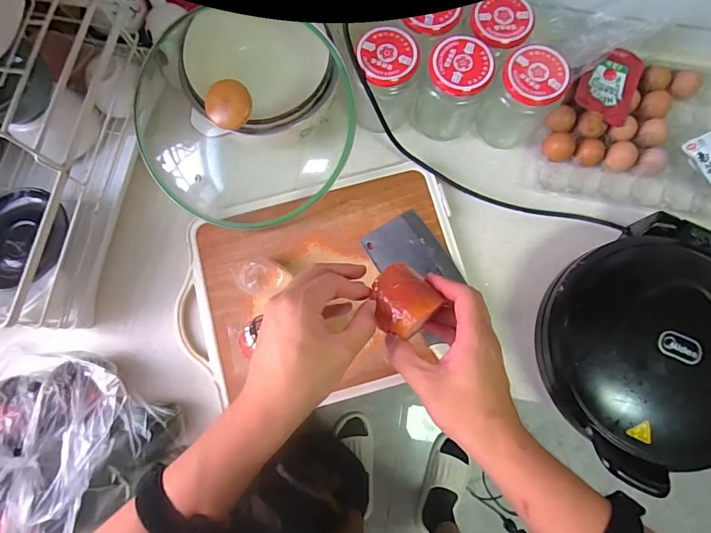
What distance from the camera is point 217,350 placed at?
58.4 centimetres

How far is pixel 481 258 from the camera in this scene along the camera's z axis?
627 mm

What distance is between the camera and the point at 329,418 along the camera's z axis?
130.5cm

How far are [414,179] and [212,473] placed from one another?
0.48m

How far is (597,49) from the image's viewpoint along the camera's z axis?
1.891 feet

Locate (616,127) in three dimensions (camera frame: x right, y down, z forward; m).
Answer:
(0.391, -0.208, 0.628)

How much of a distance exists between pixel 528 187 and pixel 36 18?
648mm

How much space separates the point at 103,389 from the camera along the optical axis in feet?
1.67

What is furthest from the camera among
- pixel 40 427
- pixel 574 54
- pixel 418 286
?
pixel 574 54

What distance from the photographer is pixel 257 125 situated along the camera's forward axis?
0.56 m

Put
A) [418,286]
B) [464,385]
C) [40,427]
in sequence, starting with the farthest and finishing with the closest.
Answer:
[40,427] > [418,286] > [464,385]

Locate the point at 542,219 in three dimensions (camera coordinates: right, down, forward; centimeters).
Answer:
(28.3, -7.1, 63.6)

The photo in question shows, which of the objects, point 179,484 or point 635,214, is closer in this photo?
point 179,484

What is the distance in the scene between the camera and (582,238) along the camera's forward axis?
63.3cm

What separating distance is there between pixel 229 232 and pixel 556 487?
0.49m

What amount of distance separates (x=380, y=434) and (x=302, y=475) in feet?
1.06

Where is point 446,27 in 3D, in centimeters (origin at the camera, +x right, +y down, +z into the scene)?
(12.4, -32.5, 57.0)

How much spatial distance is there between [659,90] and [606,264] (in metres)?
0.32

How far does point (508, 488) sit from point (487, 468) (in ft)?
0.06

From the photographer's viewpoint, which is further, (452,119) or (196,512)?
(452,119)

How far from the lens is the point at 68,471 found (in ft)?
1.47

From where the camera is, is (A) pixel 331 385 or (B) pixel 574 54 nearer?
(A) pixel 331 385

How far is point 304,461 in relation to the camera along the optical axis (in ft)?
3.65
